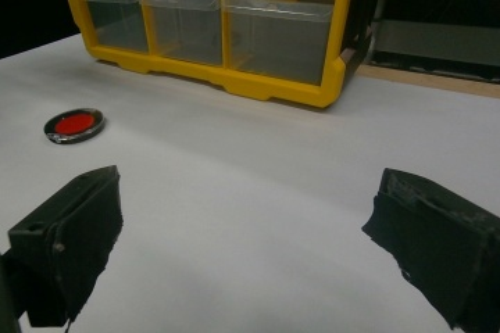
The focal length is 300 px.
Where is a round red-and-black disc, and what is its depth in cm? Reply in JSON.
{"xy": [78, 124], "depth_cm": 31.9}
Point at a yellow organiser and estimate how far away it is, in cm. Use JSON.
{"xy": [278, 49], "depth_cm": 32.0}
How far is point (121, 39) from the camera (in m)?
0.437
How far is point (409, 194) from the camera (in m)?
0.077
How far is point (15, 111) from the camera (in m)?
0.368
